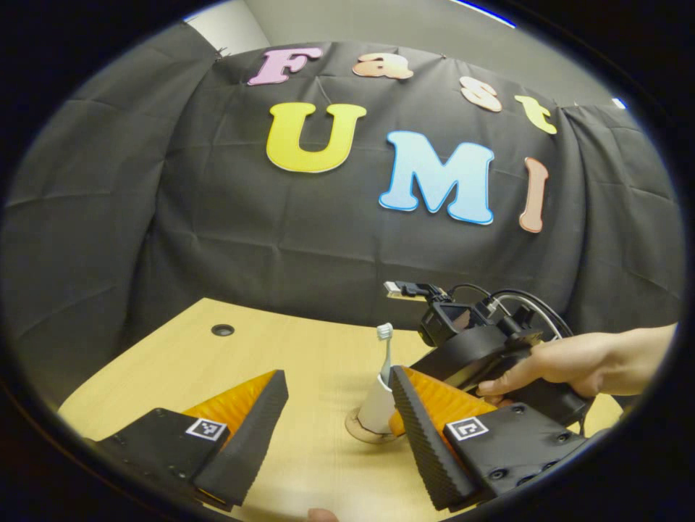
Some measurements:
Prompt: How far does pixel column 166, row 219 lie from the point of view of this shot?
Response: 78.3 cm

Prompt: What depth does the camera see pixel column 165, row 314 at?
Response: 84.0 cm

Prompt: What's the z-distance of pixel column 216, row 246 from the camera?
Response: 79.4 cm

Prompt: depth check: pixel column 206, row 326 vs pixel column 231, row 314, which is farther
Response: pixel column 231, row 314

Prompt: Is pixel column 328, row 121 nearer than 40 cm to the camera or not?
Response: no

